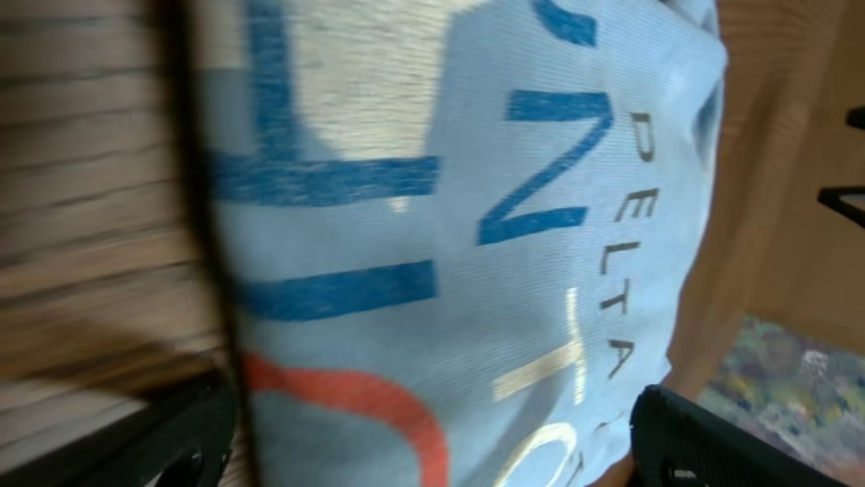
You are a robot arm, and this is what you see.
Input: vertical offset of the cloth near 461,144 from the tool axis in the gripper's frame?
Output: Up 54 millimeters
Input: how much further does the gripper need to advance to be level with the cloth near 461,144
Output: 7 millimeters
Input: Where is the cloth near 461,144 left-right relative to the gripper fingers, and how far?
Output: Right 6 millimeters
